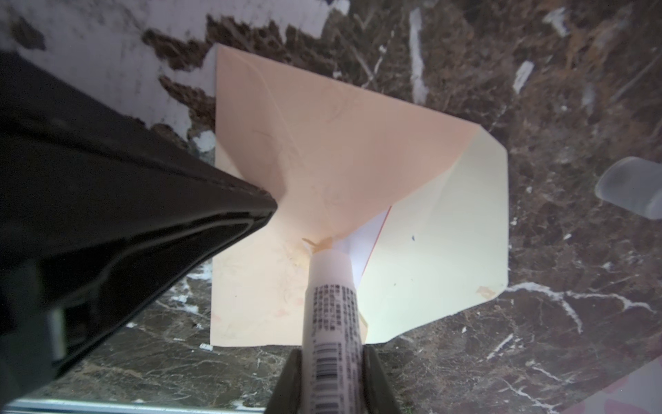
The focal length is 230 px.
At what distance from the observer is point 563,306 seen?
20.4 cm

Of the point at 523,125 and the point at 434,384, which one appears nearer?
the point at 523,125

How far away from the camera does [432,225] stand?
0.133 metres

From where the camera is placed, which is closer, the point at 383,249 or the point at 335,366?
the point at 335,366

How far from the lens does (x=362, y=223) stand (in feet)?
0.407

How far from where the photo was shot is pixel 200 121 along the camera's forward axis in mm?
91

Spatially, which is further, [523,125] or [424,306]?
[424,306]

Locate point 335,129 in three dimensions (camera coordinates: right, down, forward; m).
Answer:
(0.003, -0.031, 0.100)

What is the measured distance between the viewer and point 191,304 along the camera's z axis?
137 millimetres

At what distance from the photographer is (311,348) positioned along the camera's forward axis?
84mm

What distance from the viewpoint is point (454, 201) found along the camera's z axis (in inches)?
5.01

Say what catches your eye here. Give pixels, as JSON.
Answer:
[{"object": "small translucent cap", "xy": [630, 186]}]

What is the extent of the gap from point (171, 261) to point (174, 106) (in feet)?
0.177

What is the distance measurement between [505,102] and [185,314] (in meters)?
0.200

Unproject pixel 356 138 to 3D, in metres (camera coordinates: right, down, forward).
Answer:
(0.012, -0.029, 0.103)

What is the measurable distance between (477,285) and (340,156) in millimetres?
142

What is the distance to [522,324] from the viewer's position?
0.209 m
